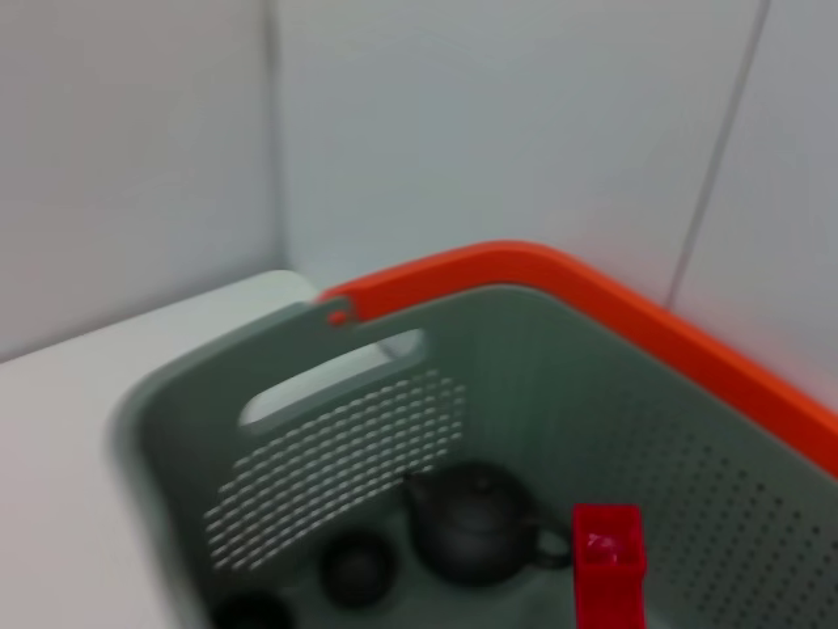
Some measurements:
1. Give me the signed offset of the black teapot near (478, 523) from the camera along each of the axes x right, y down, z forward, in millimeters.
(31, 124, 481)
